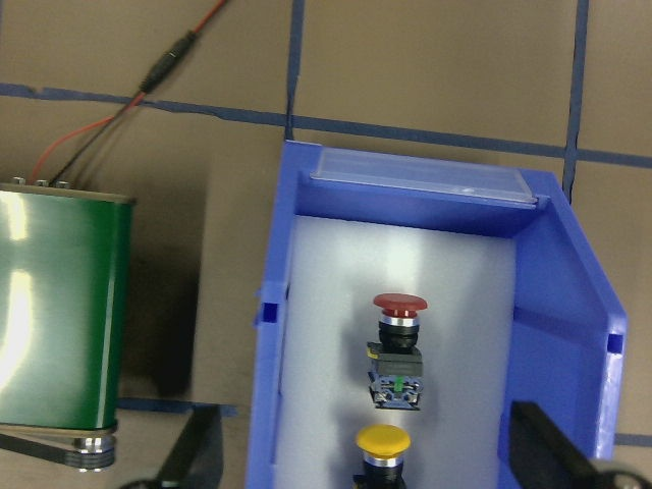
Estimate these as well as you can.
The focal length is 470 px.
(1) In this picture, how far from the camera is point (x=369, y=208)? (Unit: inches) Roughly is fine. Return JSON.
Solution: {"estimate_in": 14}
(2) How far away does point (x=354, y=389) sit from the point where this was shot? (Unit: inches) Roughly is fine. Return JSON.
Solution: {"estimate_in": 14}
(3) How far does point (x=265, y=118) lie from the point of view of this shot? (Unit: inches) Roughly is fine. Return JSON.
Solution: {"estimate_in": 15}
(4) Find the distance between point (x=378, y=248) and the camera. (Unit: inches) Roughly is fine. Return JSON.
Solution: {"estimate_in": 14}
(5) depth from camera for point (x=136, y=103)
(Unit: inches) Roughly is fine. Return JSON.
Solution: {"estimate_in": 15}
(6) Which lies at the greater depth: point (x=549, y=291) or point (x=101, y=14)? Return JSON.
Solution: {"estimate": "point (x=101, y=14)"}
(7) Measure point (x=369, y=208) to point (x=136, y=103), straight line. (Unit: inches) Roughly is fine. Return JSON.
Solution: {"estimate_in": 8}
